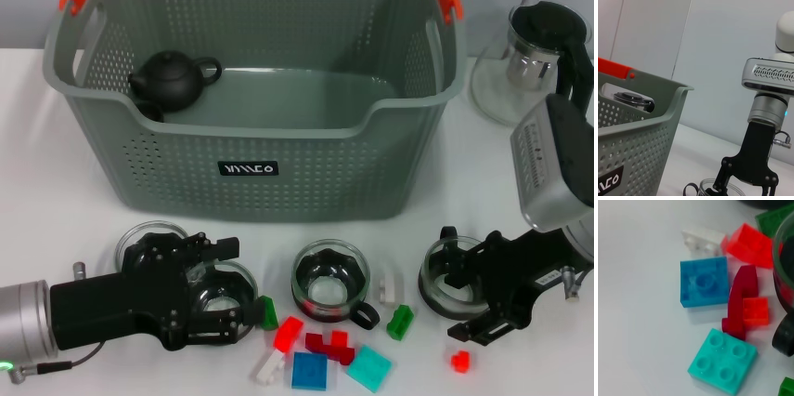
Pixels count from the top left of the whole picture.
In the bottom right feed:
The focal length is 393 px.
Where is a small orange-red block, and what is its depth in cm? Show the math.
Pixel: (755, 311)
Edges: (756, 297), (756, 325)
Size in pixels = 325 − 297 = 28 px
True size ≈ 1.7 cm
Depth = focal length × true size ÷ size in pixels = 393 × 1.7 ÷ 28 = 23.9 cm
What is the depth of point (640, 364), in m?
0.247
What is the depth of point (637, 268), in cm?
28.2
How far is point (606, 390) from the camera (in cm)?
24.1
